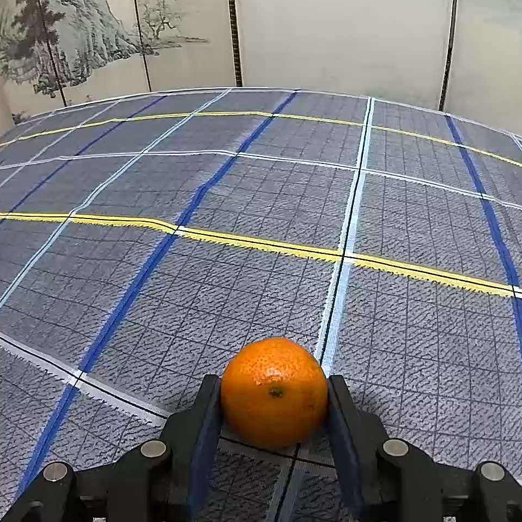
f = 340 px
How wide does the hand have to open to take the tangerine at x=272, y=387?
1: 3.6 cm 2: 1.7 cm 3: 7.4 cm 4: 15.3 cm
1
